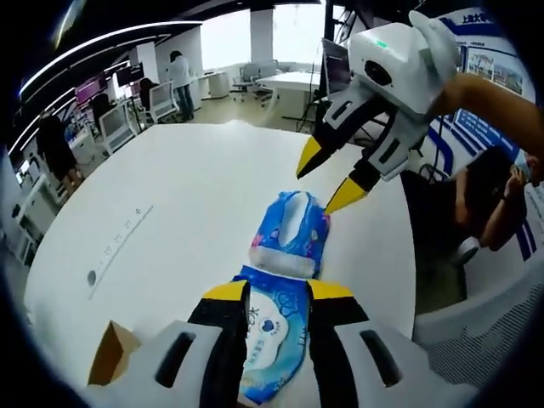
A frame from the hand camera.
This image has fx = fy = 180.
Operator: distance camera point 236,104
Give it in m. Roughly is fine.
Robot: 3.48 m
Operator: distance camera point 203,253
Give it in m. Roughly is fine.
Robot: 0.28 m
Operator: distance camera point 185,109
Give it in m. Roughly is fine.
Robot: 2.83 m
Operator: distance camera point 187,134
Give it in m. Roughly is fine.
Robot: 0.62 m
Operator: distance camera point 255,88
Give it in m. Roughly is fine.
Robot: 3.63 m
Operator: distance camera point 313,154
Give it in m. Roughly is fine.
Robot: 0.18 m
